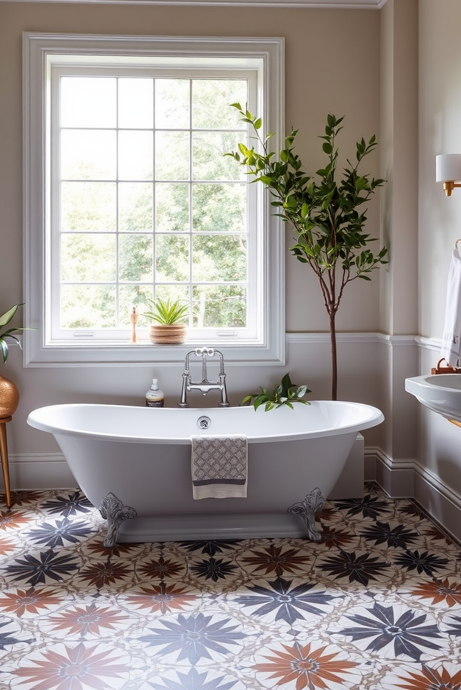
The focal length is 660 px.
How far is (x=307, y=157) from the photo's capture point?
3719 millimetres

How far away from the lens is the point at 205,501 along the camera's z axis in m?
2.96

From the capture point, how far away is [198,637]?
222 cm

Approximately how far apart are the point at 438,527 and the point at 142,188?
246 centimetres

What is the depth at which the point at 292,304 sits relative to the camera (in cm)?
380

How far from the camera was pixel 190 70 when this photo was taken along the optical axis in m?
3.80

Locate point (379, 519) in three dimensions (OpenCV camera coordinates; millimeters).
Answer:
(743, 873, 3316)

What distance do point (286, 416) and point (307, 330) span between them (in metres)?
0.55

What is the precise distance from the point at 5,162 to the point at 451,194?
92.8 inches

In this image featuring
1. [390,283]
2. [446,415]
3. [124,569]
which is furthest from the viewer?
[390,283]

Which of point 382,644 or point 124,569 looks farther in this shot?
point 124,569

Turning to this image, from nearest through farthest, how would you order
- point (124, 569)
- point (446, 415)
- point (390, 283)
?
point (446, 415)
point (124, 569)
point (390, 283)

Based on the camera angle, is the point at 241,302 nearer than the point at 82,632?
No

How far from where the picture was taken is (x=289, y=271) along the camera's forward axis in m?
3.78

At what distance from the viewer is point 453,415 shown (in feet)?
6.93

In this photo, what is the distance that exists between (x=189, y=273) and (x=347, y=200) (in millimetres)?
1031

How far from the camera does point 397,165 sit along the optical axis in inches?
140

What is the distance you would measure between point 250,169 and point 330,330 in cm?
106

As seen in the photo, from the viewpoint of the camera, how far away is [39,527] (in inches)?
125

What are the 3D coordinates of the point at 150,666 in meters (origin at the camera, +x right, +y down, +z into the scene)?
(-0.25, 0.99, 2.04)

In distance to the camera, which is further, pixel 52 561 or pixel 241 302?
pixel 241 302

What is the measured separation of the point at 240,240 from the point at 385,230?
2.79 feet

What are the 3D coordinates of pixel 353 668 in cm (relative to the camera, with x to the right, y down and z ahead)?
(38, 99, 205)
